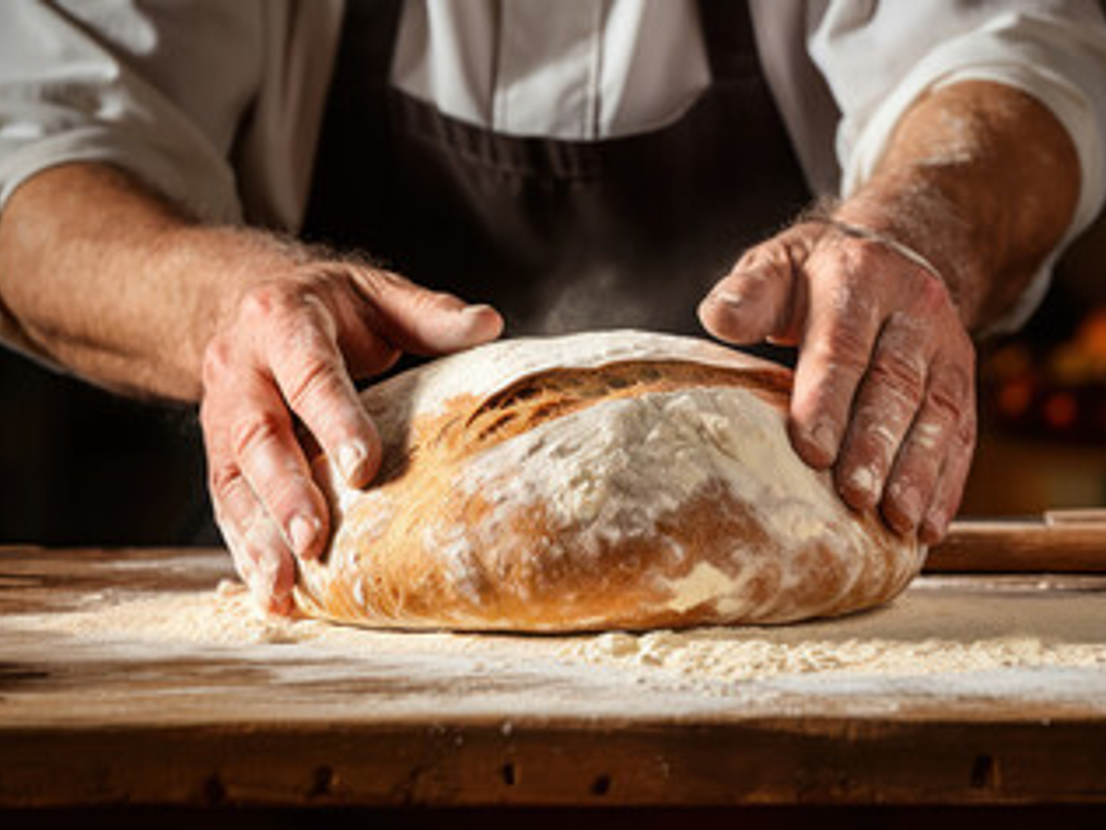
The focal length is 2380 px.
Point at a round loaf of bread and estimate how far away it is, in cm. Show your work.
Location: (596, 495)
Edge pixels: (330, 495), (918, 544)
Span in pixels = √((918 − 330)² + (544 − 495)²) = 590 px
Physical span ≈ 26.9 cm
Distance from the camera = focal length × physical span ÷ span in pixels = 2380 × 26.9 ÷ 590 = 108.5 cm
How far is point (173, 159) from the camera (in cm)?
151.8
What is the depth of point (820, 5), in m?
1.566
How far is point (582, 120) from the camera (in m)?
1.543
